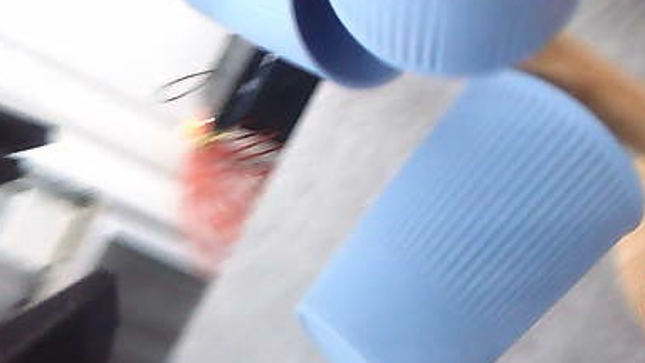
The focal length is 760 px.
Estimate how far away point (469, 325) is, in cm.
24.0
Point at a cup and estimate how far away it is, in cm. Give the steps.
Position in the image: (521, 189)
Endpoints: (398, 174), (536, 318)
Apparent size = sqrt((536 - 398)^2 + (318 - 174)^2) = 199 px
Physical size: about 6.7 cm
Depth = focal length * physical size / apparent size = 760 * 6.7 / 199 = 25.6 cm
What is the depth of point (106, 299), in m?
0.104
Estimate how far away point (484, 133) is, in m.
0.259
